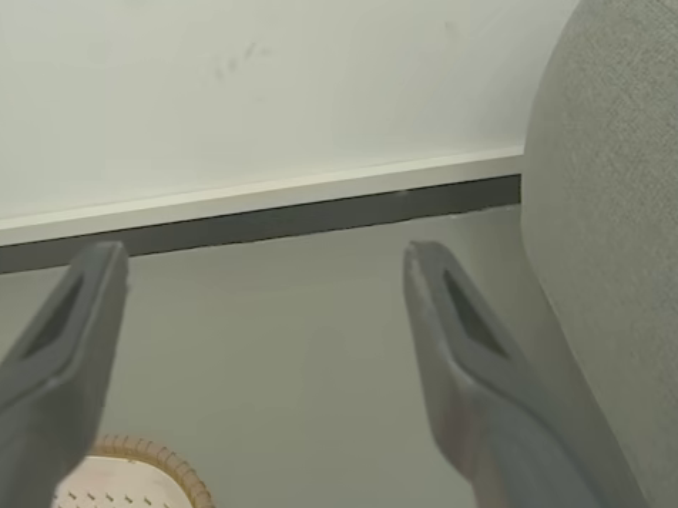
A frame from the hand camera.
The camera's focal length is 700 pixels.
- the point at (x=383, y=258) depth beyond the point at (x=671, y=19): 13.6 inches
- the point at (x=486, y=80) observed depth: 24.8 inches
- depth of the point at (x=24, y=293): 27.8 inches
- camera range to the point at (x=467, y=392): 3.4 inches
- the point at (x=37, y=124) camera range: 24.4 inches
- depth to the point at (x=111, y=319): 4.1 inches
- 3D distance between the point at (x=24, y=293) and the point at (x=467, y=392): 27.8 inches
